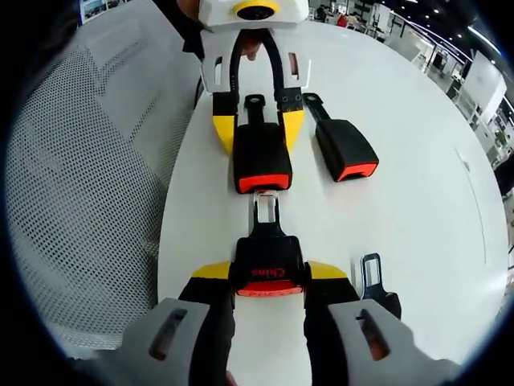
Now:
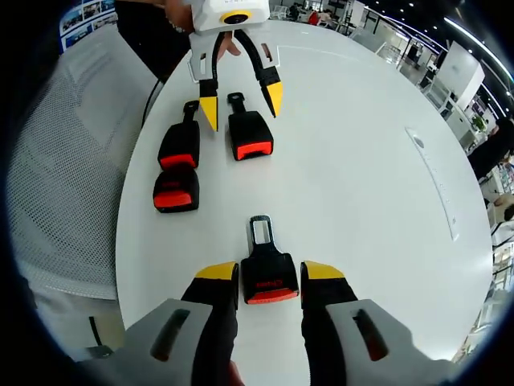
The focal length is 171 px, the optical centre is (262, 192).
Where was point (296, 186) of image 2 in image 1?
[394, 217]
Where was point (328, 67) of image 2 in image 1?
[384, 78]
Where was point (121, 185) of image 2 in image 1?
[163, 195]
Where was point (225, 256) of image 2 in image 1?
hidden
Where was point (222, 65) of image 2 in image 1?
hidden
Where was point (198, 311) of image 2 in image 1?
on the gripper
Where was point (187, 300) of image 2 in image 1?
on the gripper
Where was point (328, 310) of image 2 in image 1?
on the gripper
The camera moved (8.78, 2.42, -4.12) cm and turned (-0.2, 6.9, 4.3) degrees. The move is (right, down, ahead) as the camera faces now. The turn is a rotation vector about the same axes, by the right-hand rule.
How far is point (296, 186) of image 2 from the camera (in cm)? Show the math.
Same point in image 1: (394, 217)
Lens distortion: too large to triangulate
Estimated depth ~ 20.3 cm
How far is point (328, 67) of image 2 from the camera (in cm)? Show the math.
Same point in image 1: (384, 78)
Lens distortion: too large to triangulate
Estimated depth ~ 38.5 cm
